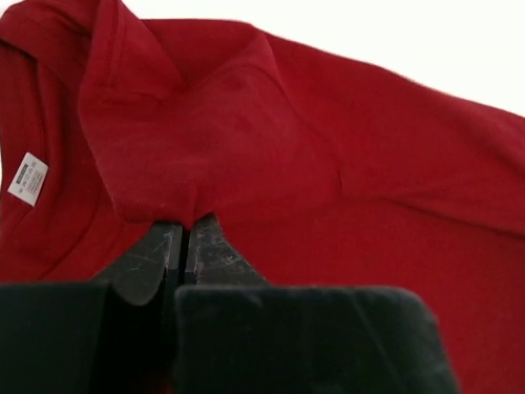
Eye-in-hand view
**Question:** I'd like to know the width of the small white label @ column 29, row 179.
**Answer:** 0.6in

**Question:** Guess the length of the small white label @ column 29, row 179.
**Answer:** 0.9in

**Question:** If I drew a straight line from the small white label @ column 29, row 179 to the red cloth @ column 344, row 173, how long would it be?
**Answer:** 7.8in

